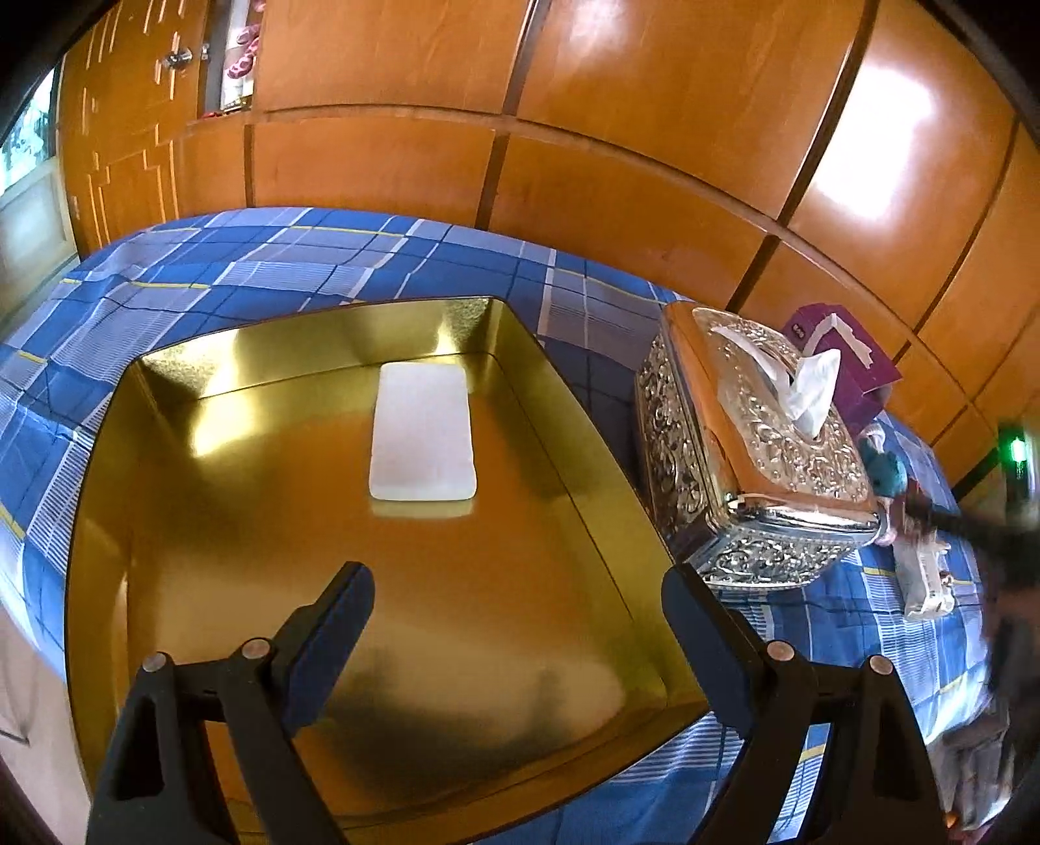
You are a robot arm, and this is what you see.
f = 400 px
[request] What's the grasp width for the white sponge block?
A: 37 mm B: 24 mm C: 56 mm D: 85 mm
[reply] C
[request] What is the direct line distance between the purple box at (853, 389) and the white sponge block at (420, 432)?
A: 301 mm B: 431 mm
[reply] A
